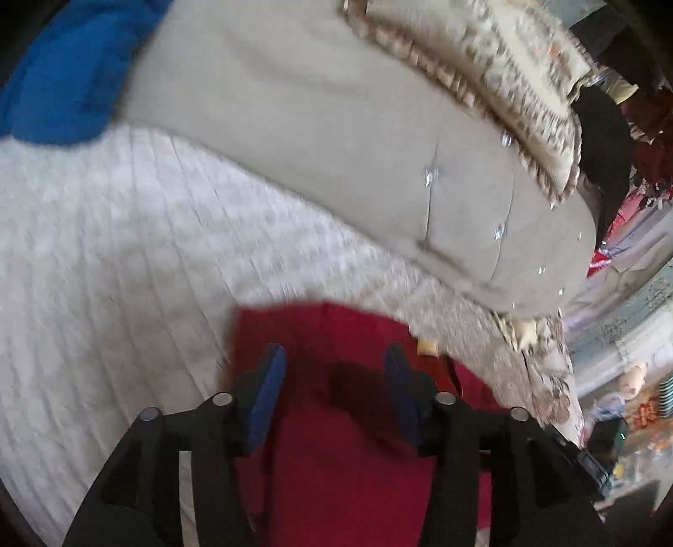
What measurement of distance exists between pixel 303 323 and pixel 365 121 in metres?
0.25

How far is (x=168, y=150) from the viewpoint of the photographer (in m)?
0.25

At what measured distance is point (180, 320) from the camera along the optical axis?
0.18 metres

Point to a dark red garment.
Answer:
(337, 442)

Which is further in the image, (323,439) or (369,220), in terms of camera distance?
(369,220)

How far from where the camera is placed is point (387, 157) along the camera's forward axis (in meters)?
0.30

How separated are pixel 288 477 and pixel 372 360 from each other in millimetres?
129

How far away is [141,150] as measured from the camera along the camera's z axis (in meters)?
0.22

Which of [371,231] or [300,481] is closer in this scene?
[300,481]

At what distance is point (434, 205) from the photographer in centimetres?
34.1

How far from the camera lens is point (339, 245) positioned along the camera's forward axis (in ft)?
1.08

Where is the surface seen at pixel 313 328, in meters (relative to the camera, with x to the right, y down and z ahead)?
(-0.020, 0.039, 0.216)

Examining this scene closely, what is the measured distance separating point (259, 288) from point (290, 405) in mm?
112

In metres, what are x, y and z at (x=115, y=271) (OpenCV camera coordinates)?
(-0.184, -0.009, 0.156)

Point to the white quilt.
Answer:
(105, 273)

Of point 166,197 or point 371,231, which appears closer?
point 166,197

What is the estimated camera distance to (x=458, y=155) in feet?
0.96

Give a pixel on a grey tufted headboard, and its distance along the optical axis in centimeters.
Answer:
(337, 147), 30.0 centimeters

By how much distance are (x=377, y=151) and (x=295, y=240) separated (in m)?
0.16

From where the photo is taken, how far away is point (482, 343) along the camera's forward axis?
415mm
